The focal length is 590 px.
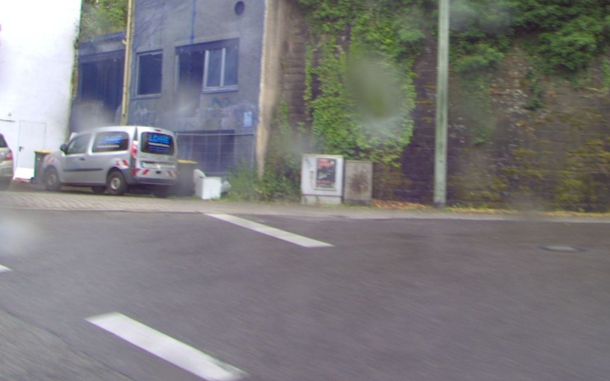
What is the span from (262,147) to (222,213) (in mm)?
6524

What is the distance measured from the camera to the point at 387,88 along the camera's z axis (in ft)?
58.6

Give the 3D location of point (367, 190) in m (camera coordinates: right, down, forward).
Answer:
(1.77, -0.01, 16.73)

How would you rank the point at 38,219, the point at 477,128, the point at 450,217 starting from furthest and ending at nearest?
the point at 477,128
the point at 450,217
the point at 38,219

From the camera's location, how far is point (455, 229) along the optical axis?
11671 mm

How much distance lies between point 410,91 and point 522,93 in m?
3.29

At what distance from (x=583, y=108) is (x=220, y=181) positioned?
420 inches

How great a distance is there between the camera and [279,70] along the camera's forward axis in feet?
60.1

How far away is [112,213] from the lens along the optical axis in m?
10.1

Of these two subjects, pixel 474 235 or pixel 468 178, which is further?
pixel 468 178

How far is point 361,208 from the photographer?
15.9 meters

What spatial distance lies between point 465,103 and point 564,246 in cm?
859

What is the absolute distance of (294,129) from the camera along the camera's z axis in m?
18.1

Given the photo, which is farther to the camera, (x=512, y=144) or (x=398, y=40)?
(x=398, y=40)

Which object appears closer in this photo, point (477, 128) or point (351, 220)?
point (351, 220)

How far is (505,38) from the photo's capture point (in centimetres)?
1735

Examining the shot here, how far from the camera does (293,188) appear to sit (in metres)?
17.6

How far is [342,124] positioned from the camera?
17827 millimetres

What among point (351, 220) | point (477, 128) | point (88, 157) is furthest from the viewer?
point (477, 128)

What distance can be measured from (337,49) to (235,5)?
3.53 m

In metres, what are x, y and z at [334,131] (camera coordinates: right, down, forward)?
(0.90, -1.72, 17.82)

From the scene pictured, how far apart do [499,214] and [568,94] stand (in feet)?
14.2

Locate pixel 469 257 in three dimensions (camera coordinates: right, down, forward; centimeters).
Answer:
(228, 88, 822)
